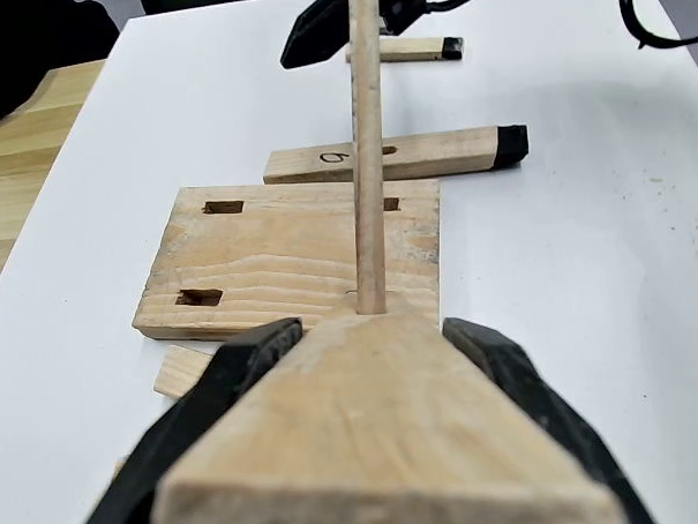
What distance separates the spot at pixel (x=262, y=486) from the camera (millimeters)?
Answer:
About 45 mm.
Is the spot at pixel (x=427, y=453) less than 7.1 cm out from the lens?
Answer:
Yes.
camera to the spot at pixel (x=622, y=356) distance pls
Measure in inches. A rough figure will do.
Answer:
About 9 in.
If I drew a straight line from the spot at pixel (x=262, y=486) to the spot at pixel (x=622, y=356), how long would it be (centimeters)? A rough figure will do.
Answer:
About 28 cm.
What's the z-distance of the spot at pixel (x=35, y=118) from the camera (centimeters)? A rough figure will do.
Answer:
About 48 cm.
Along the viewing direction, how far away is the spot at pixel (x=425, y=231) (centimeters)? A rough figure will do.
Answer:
About 26 cm.
